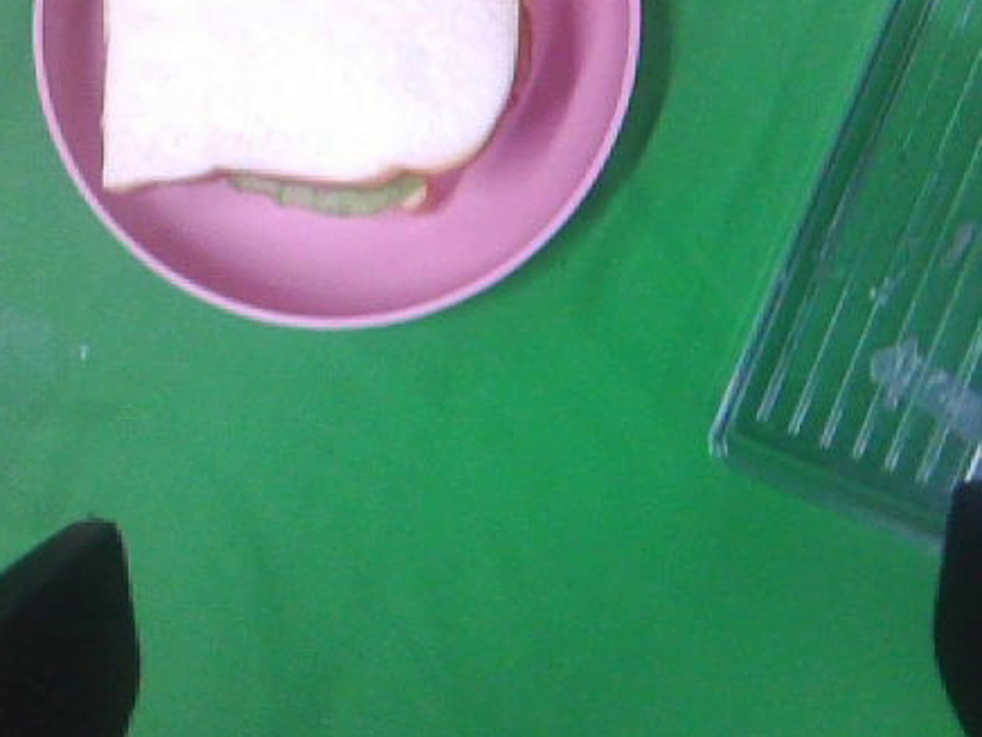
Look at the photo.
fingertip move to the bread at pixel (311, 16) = 5.7cm to the left, 2.7cm up, 25.3cm forward
